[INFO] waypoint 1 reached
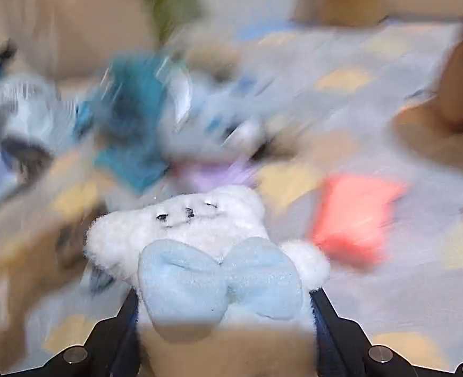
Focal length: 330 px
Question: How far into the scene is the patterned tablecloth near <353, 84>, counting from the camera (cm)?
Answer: About 29.6 centimetres

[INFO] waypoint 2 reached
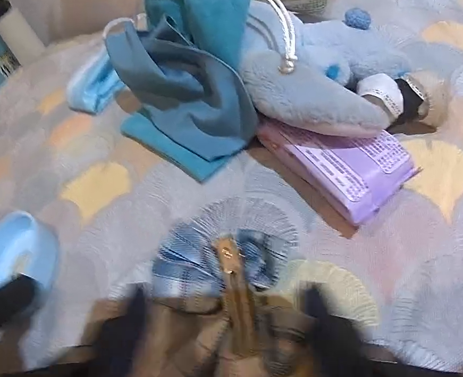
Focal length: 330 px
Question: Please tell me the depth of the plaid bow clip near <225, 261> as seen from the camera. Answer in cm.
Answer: About 13.9 centimetres

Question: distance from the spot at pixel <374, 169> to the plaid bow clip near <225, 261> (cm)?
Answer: About 7.4 centimetres

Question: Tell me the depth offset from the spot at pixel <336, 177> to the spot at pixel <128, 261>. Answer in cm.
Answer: About 2.9 centimetres

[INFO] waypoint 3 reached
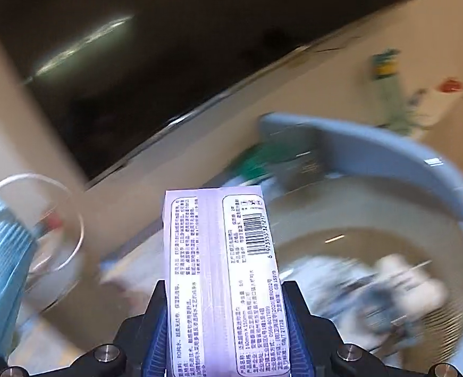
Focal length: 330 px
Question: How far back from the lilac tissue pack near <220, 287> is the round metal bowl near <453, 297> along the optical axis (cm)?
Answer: About 11.6 centimetres

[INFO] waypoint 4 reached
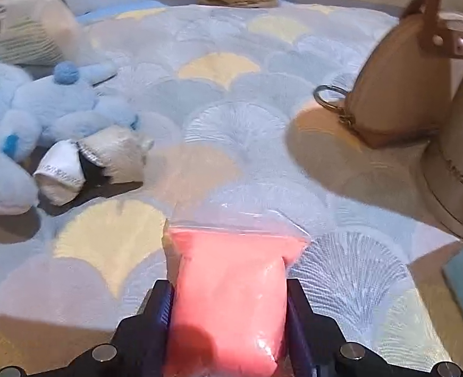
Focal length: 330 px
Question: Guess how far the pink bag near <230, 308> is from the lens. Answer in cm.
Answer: About 9.7 centimetres

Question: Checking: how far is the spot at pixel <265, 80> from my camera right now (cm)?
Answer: About 21.6 centimetres

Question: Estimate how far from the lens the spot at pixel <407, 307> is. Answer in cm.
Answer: About 11.6 centimetres

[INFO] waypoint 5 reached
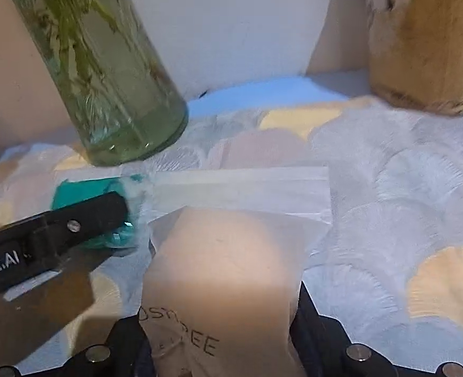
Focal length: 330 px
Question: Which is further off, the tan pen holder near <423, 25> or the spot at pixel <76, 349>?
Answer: The tan pen holder near <423, 25>

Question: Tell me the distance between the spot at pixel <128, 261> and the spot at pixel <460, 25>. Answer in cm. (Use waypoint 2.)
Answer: About 29.8 centimetres

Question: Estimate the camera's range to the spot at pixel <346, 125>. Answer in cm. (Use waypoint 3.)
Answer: About 43.5 centimetres

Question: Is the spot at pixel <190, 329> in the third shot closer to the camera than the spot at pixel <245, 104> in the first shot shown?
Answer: Yes

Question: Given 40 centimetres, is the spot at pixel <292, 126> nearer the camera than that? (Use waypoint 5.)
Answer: Yes

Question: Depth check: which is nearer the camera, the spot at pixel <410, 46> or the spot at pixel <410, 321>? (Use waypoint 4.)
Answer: The spot at pixel <410, 321>

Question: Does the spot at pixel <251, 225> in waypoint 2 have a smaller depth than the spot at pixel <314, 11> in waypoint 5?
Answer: Yes

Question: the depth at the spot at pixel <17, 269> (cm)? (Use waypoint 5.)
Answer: About 8.8 centimetres

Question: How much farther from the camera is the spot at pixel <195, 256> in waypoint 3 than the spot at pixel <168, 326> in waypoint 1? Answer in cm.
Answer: 3.5 centimetres

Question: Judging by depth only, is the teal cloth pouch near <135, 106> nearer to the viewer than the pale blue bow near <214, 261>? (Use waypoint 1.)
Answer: No

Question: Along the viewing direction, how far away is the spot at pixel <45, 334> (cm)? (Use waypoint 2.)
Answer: About 14.2 centimetres

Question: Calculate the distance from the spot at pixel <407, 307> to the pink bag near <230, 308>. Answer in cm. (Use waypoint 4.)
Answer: About 7.8 centimetres

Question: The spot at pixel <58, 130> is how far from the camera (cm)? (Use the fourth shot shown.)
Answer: About 14.2 centimetres

